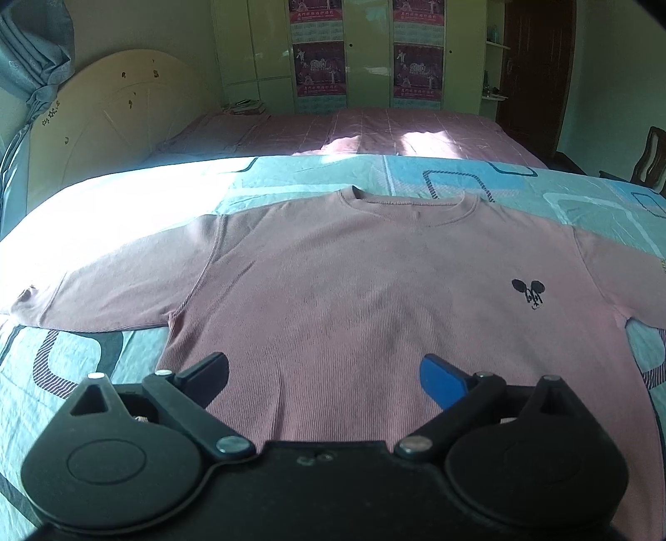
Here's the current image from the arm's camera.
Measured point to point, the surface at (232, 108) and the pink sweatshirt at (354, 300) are 236 cm apart.
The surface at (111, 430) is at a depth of 5 cm.
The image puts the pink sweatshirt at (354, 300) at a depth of 30 cm.
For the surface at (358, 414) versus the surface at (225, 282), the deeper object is the surface at (225, 282).
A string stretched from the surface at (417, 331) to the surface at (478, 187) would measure 33 cm.
